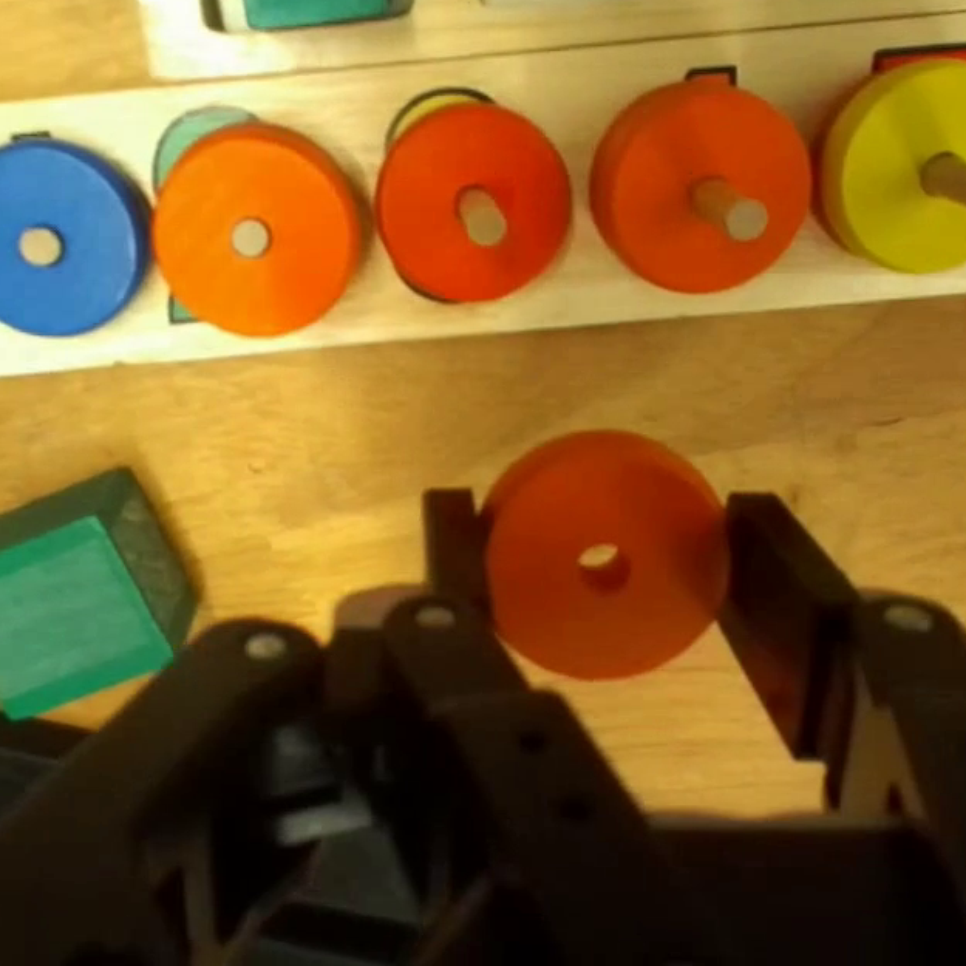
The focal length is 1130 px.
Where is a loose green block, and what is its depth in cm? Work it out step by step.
Position in the image: (64, 609)
Endpoints: (27, 504), (106, 689)
Size in pixels = sqrt((106 - 27)^2 + (689 - 504)^2) = 201 px
Real size ≈ 4.3 cm
Distance from the camera = focal length * real size / size in pixels = 1130 * 4.3 / 201 = 24.2 cm
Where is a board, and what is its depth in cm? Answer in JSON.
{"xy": [110, 132], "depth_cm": 21.8}
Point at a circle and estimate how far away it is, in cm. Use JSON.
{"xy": [606, 563], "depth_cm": 17.2}
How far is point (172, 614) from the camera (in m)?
0.246
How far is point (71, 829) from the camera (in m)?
0.092
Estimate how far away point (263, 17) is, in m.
0.189
